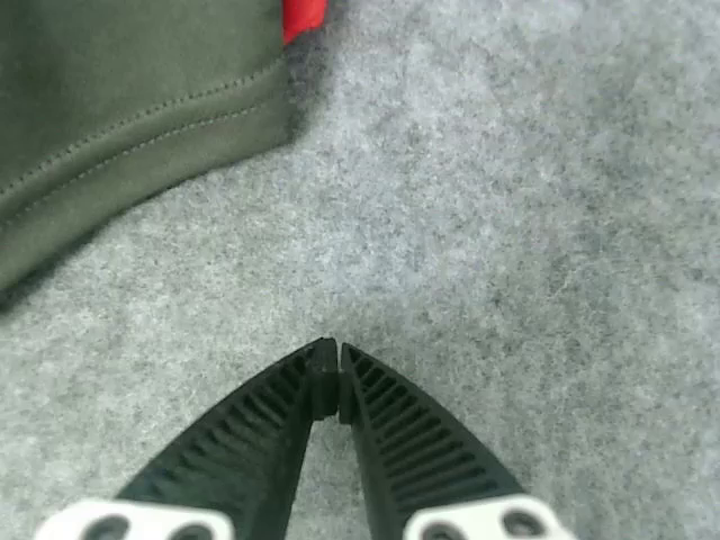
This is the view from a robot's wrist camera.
What is the true 3D distance from the spot at pixel <234, 23> to the spot at pixel <280, 308>?
A. 6.8 cm
B. 3.2 cm
C. 1.5 cm
Answer: A. 6.8 cm
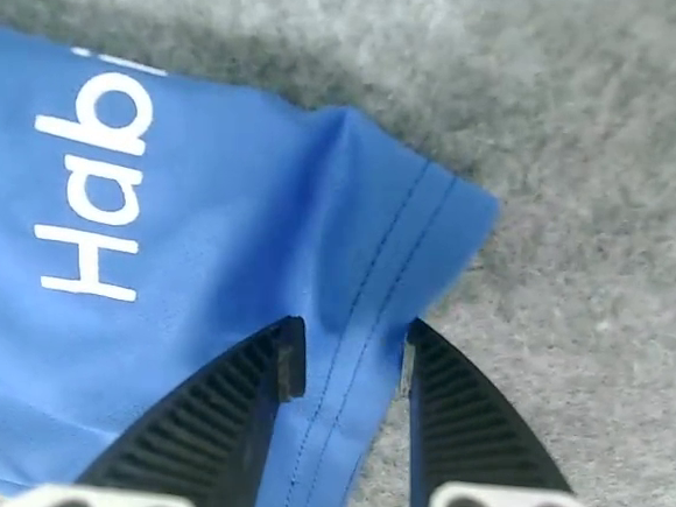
What is the true 3D distance from the spot at pixel <656, 90> to the spot at pixel <393, 425>?
A. 10.7 cm
B. 21.6 cm
Answer: A. 10.7 cm
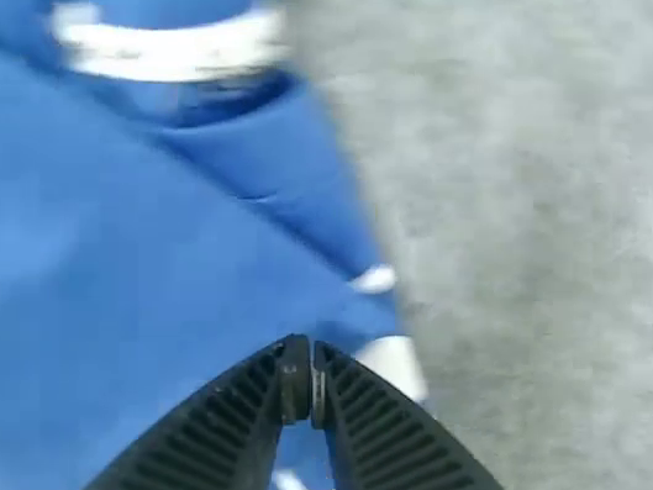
What is the true 3D distance from the spot at pixel <609, 283> to the spot at pixel <277, 94>?
A. 12.0 cm
B. 5.3 cm
C. 7.9 cm
Answer: A. 12.0 cm
